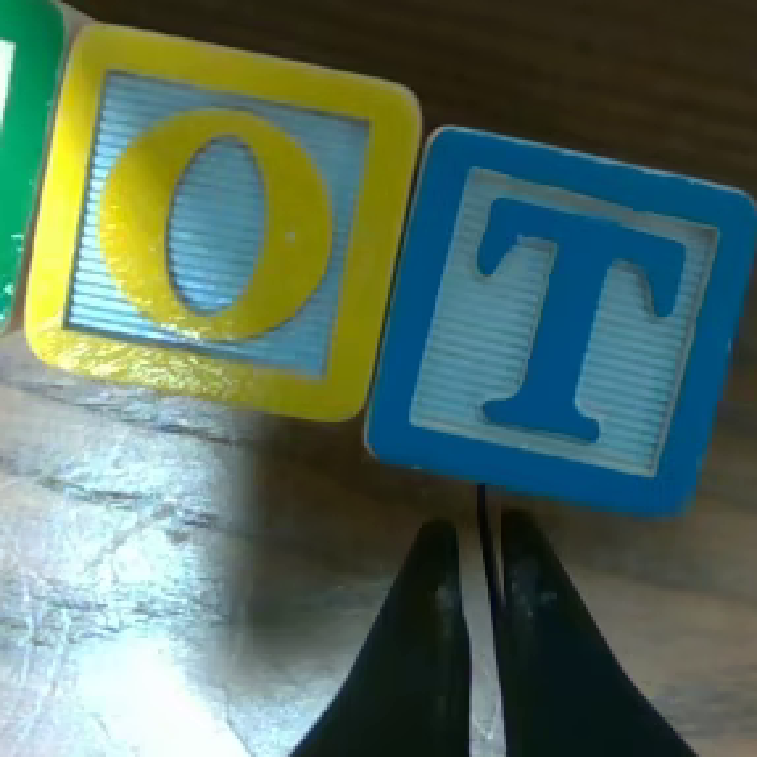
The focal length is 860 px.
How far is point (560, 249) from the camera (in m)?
0.074
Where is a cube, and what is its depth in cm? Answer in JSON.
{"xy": [578, 254], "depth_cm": 7.4}
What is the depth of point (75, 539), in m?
0.105
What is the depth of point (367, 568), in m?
0.107
